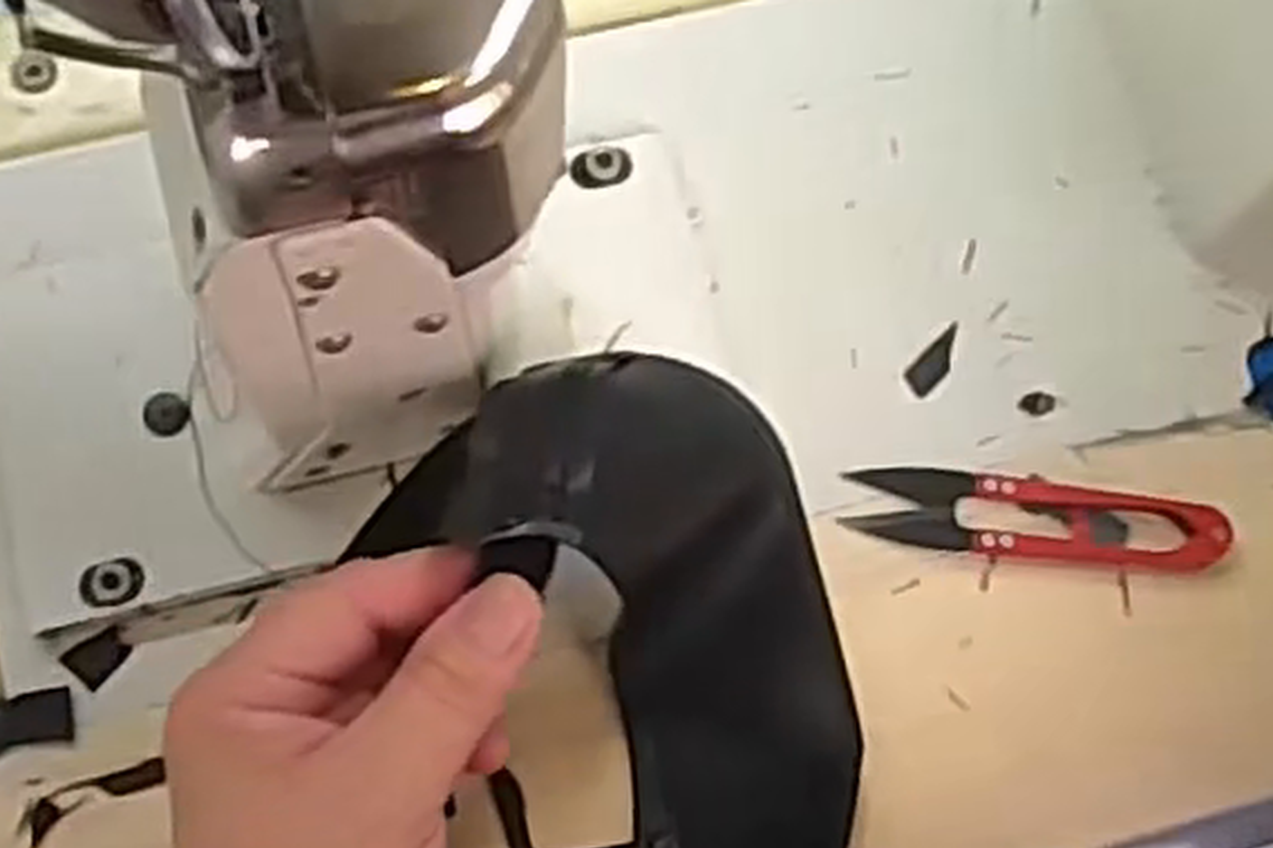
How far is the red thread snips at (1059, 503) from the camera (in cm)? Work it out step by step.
Edge pixels: (846, 517), (1229, 553)
Real span ≈ 10.7 cm
Span in the image = sqrt((1229 - 846)^2 + (553 - 517)^2) = 385 px
Focal length ≈ 1480 px
Distance from the camera = focal length * real span / span in the image = 1480 * 10.7 / 385 = 41.1 cm
